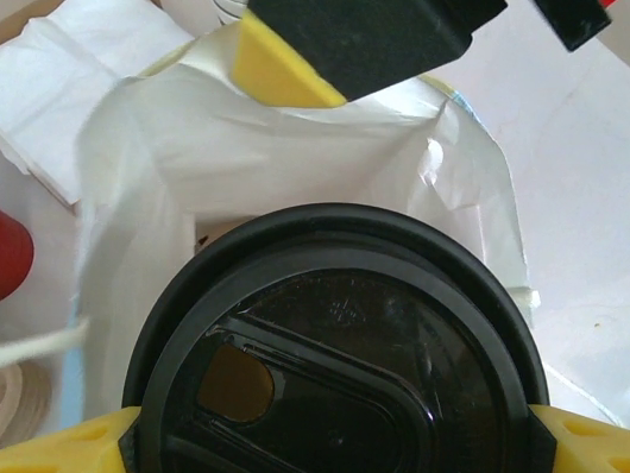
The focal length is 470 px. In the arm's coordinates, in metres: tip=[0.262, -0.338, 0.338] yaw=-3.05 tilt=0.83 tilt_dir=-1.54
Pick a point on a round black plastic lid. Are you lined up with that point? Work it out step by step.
Round black plastic lid: pixel (334, 367)
Going straight down, the gripper lands at: (336, 432)
Offset right in the image ≈ -0.001 m
Offset up in the image ≈ 0.011 m
Image right, in the arm's axes = (cos(yaw), sin(yaw)) = (cos(-3.05), sin(-3.05)) = (-0.996, -0.091)
Image up, in the arm's axes = (-sin(yaw), cos(yaw)) = (0.091, -0.996)
Move = offset right · image right + offset up · image up = -0.001 · (-0.996, -0.091) + 0.011 · (0.091, -0.996) = (0.002, -0.011) m
Goal = tip + move = (0.262, -0.338) + (0.002, -0.011) = (0.264, -0.349) m
Length of the move = √(0.002² + (-0.011)²) = 0.011 m
Lined up (within 0.02 m)? 0.011 < 0.02, so yes
